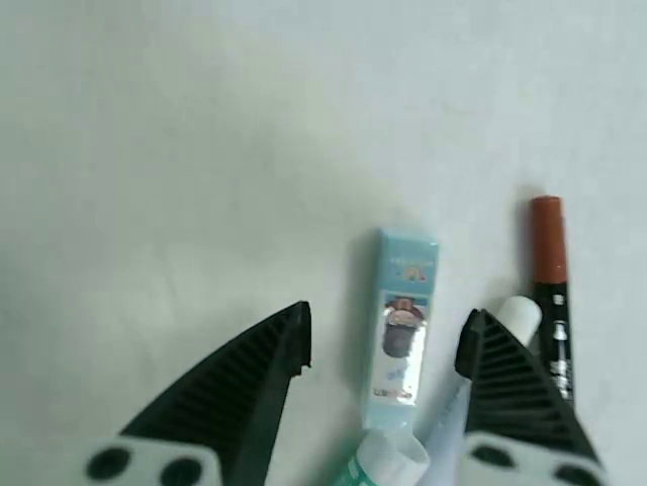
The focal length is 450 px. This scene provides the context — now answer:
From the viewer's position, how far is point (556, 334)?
0.521 feet

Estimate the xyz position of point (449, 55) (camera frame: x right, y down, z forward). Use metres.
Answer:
(0.038, -0.061, 0.149)

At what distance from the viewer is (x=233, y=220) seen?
15.5 cm

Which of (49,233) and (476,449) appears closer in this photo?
(476,449)

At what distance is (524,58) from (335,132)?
0.066 meters

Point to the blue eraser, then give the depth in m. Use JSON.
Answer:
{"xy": [403, 305], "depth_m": 0.154}

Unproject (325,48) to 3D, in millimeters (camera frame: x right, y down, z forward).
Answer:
(-3, -63, 147)

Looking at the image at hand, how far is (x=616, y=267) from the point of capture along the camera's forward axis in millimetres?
161

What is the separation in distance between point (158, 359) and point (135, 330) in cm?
1.3

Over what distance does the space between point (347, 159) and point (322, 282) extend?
43mm

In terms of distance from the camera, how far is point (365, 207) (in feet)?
0.509

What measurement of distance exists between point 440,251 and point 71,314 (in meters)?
0.129

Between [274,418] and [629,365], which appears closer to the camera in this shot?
[274,418]

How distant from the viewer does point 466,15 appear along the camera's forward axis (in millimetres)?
147

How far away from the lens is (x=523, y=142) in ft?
0.503

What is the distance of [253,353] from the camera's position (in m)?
0.110

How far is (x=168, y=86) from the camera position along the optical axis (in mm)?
148
